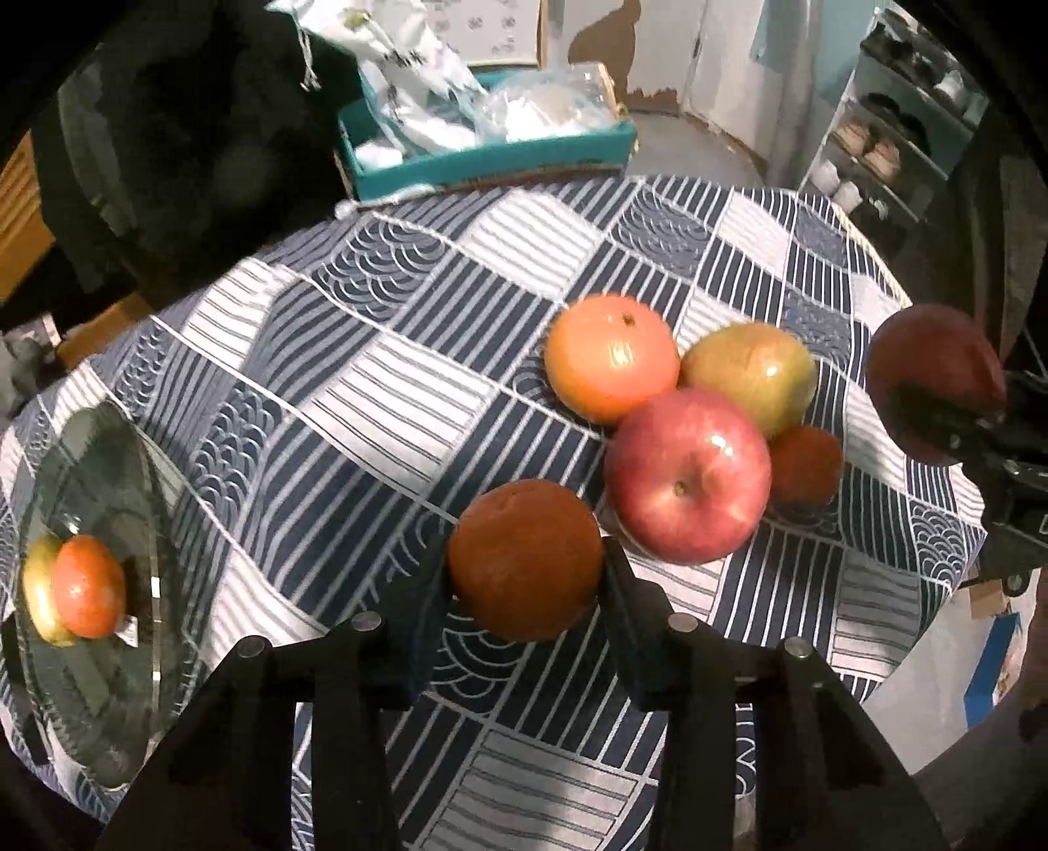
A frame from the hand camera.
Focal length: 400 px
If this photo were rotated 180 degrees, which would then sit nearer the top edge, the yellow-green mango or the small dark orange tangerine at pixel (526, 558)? The small dark orange tangerine.
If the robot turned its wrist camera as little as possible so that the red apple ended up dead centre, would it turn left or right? Right.
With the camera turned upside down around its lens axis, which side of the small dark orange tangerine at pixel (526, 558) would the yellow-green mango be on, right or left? Left.
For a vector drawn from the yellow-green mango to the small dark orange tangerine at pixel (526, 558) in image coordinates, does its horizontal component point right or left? Left.
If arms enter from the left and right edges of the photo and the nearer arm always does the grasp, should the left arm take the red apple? No.
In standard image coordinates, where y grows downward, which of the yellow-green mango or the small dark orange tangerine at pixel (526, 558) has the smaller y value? The yellow-green mango.
